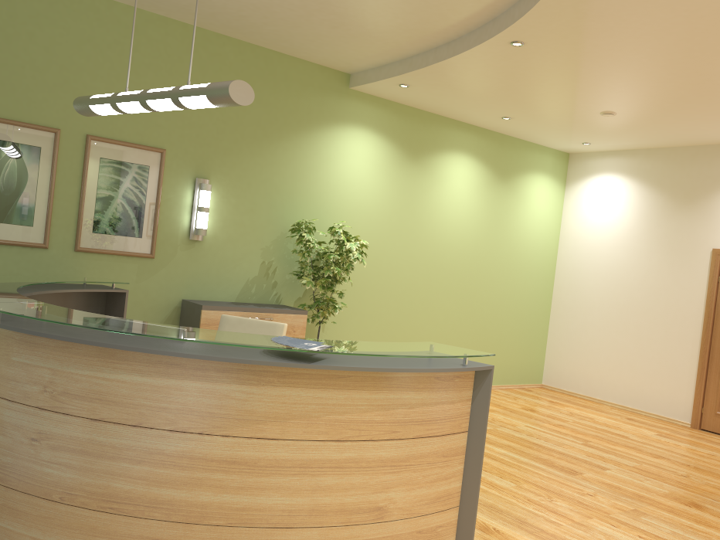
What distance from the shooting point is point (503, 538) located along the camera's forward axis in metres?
4.04

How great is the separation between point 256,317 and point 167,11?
283cm

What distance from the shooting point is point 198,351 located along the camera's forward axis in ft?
9.55

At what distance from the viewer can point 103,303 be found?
5.69 metres

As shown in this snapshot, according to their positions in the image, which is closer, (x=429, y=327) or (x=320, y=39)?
(x=320, y=39)

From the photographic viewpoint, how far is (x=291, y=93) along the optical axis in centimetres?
696

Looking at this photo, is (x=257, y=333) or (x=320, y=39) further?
(x=320, y=39)

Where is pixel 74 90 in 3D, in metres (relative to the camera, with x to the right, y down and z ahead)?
(-2.39, -1.50, 5.72)

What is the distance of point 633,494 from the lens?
5.22 meters

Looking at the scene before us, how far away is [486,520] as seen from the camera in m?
4.31

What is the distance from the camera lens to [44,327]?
3.11 meters

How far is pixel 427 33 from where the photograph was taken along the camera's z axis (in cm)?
581

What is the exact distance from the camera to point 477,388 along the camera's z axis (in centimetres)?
354

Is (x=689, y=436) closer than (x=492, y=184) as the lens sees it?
Yes

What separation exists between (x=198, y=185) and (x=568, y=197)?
5545 mm

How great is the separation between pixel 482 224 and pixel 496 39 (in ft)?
12.2

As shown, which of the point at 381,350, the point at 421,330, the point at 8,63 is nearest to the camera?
the point at 381,350

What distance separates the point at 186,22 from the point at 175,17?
138 mm

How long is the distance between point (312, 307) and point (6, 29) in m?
3.62

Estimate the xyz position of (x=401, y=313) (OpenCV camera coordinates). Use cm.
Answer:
(49, 51, 809)

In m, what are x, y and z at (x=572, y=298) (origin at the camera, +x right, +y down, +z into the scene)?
(2.94, 0.40, 9.52)

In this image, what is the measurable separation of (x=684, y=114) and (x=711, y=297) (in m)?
2.31

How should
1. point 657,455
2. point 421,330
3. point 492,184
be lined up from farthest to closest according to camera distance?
point 492,184 > point 421,330 > point 657,455
